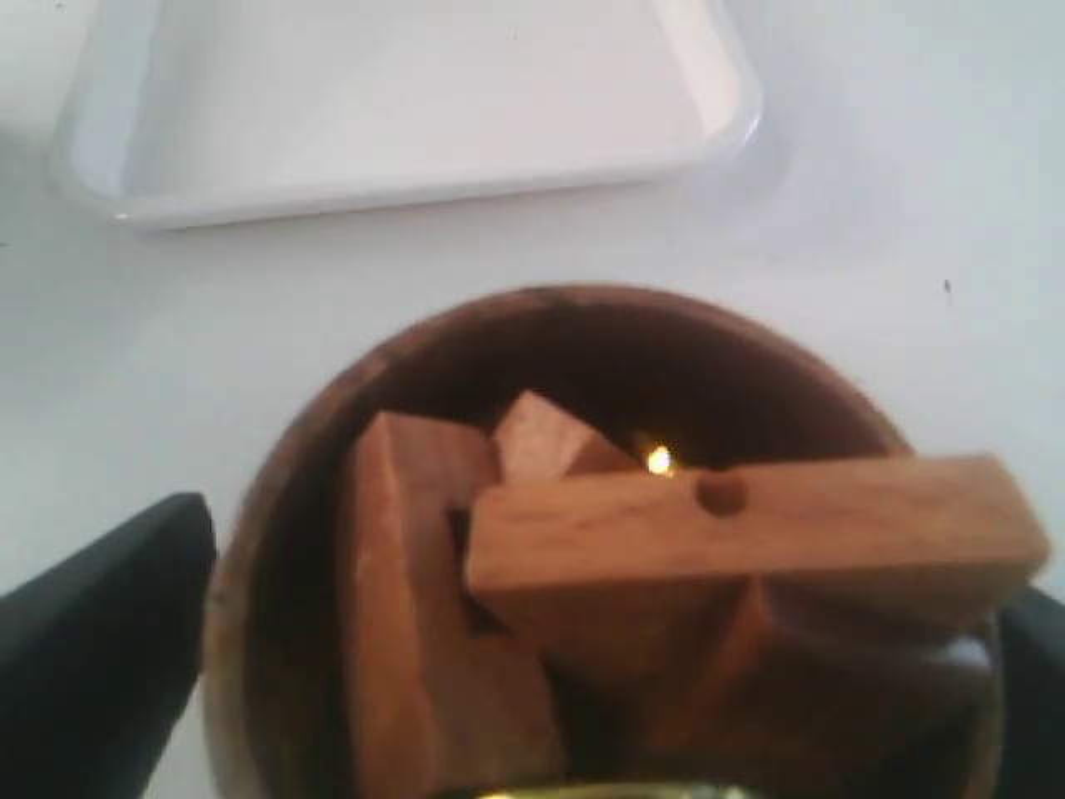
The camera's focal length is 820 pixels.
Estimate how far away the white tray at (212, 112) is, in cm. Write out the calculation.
Real span ≈ 18.5 cm
Edge pixels: (64, 113), (759, 113)
Apparent span = 759 − 64 = 695 px
Depth = focal length × real span ÷ apparent span = 820 × 18.5 ÷ 695 = 21.8 cm
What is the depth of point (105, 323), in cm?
18.3
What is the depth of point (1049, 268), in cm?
19.1
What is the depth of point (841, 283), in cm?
18.8
